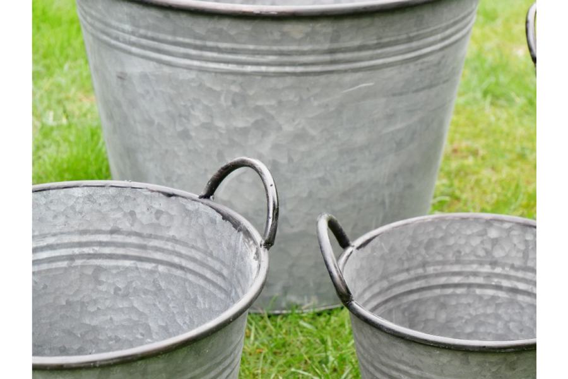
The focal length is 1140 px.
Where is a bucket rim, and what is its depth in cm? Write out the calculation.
Pixel: (175, 339)
Edge pixels: (29, 367), (245, 220)
Size in the image = √((245 − 29)² + (367 − 220)²) = 261 px
Real size ≈ 21.9 cm
Distance = focal length × real size / size in the image = 1140 × 21.9 / 261 = 95.7 cm
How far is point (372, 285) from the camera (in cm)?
122.0
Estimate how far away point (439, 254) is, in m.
1.28
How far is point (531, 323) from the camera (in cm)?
129.3
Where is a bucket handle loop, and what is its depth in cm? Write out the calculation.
Pixel: (267, 189)
Edge pixels: (225, 163), (278, 225)
Size in the image = √((278 − 225)² + (225 − 163)²) = 82 px
Real size ≈ 7.9 cm
Distance = focal length × real size / size in the image = 1140 × 7.9 / 82 = 109.8 cm
